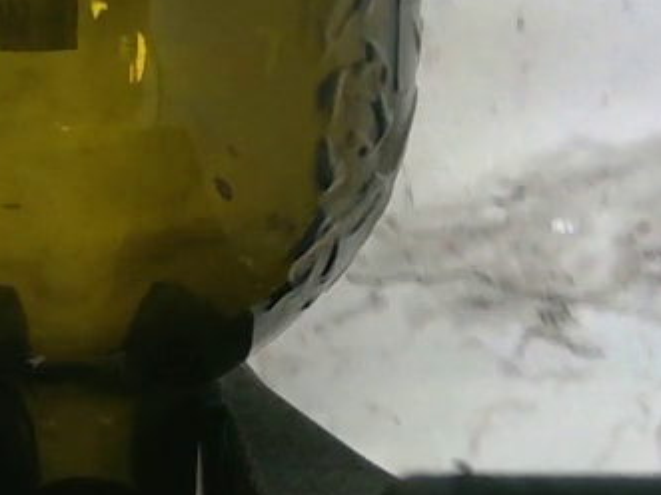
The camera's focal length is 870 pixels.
Q1. Which is closest to the camera between the surface at [228, 104] and the surface at [566, 274]? Reply in plain English.
A1. Going with the surface at [228, 104].

Q2. Please tell me the depth of the surface at [130, 8] as seen from the camera. Reply in plain English.
A2. It's about 7.6 cm away.

Q3. Is the camera more than 10 cm away from the surface at [430, 296]? Return a boolean.
A3. true

Q4. Work out how far the surface at [308, 252] is from the camera's viewpoint. Reply in plain English.
A4. Estimated at 9.5 cm.

